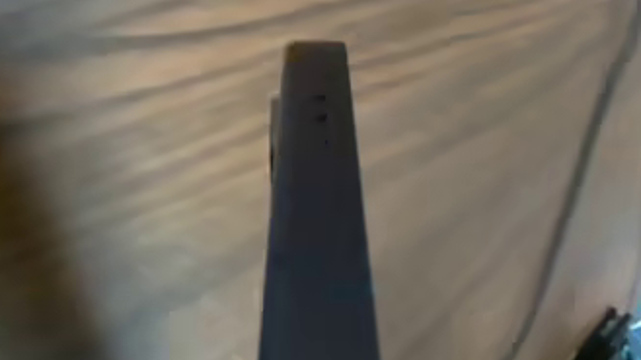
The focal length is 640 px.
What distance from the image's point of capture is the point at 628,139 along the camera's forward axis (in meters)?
0.461

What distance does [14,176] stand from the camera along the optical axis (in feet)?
0.458

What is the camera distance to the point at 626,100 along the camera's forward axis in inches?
16.95

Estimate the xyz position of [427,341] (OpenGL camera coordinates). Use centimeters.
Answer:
(5.4, -8.2, -31.5)

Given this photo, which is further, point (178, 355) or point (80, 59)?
point (178, 355)

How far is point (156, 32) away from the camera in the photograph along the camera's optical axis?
15.6 cm

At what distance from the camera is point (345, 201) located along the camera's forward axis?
0.094 metres

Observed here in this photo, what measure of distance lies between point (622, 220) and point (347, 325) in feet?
1.673

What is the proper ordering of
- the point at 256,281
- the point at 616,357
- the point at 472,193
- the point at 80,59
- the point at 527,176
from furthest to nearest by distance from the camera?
the point at 616,357
the point at 527,176
the point at 472,193
the point at 256,281
the point at 80,59

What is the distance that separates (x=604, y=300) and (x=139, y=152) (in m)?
0.512

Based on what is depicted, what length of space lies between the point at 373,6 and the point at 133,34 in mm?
89

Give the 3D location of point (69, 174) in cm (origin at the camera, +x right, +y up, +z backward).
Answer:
(-5.9, 0.1, -14.9)

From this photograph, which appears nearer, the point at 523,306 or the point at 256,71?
the point at 256,71

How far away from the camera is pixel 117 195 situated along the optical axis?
0.525 feet

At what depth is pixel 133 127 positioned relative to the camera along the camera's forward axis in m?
0.158

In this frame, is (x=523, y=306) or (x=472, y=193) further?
(x=523, y=306)

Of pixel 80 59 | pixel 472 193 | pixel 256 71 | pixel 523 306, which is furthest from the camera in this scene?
pixel 523 306

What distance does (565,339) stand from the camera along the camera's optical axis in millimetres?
503

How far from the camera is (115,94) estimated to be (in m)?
0.152

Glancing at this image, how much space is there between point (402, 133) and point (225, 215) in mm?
87

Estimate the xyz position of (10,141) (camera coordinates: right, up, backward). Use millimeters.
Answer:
(-66, 8, -137)

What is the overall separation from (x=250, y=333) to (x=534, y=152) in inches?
7.99

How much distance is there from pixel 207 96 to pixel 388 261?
12.4 cm
